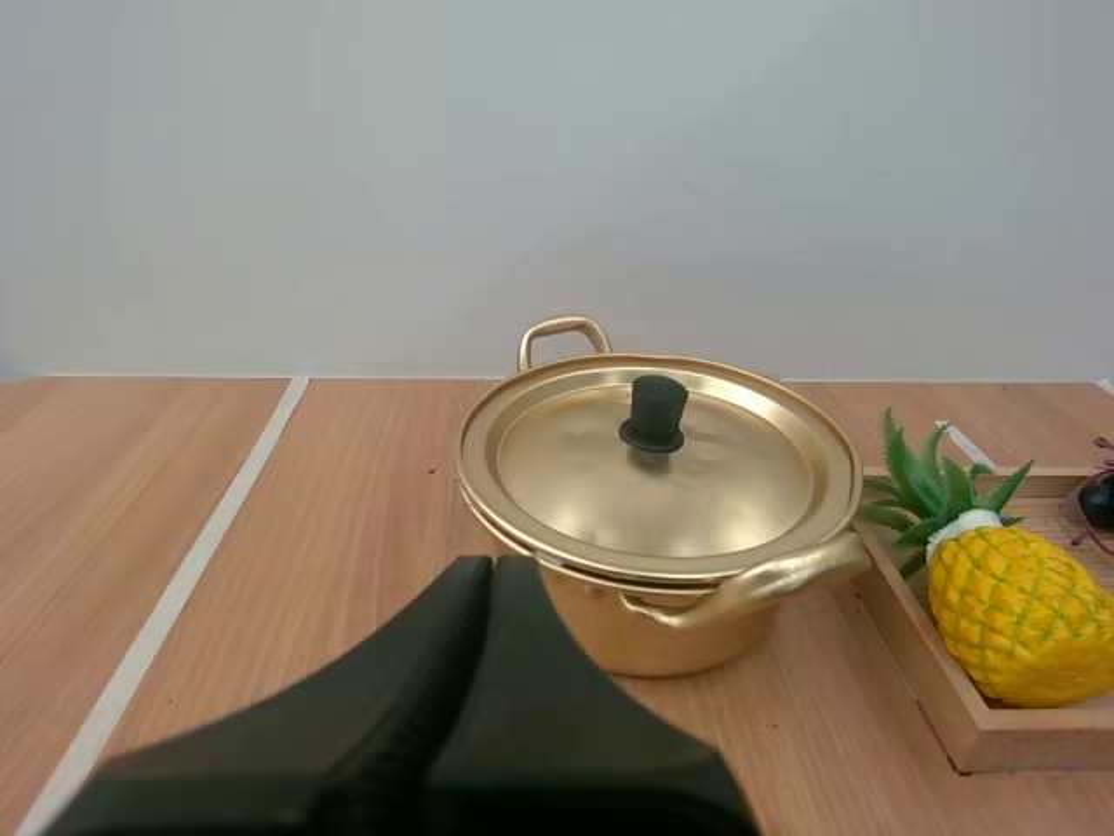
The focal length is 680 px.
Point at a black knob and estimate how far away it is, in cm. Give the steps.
Location: (651, 431)
Edge pixels: (650, 452), (656, 375)
Size in the image = √((656 - 650)² + (452 - 375)²) = 77 px
Physical size ≈ 3.2 cm
Distance from the camera = focal length · physical size / size in the image = 680 · 3.2 / 77 = 28.3 cm
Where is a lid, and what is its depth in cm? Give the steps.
Location: (629, 465)
Edge pixels: (473, 409), (841, 527)
Size in the image = √((841 - 473)² + (527 - 409)²) = 386 px
Physical size ≈ 16.5 cm
Distance from the camera = focal length · physical size / size in the image = 680 · 16.5 / 386 = 29.1 cm
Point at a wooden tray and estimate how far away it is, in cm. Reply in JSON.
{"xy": [984, 735], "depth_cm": 23.5}
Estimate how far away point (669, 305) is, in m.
0.477
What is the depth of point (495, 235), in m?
0.444
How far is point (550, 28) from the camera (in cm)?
38.2
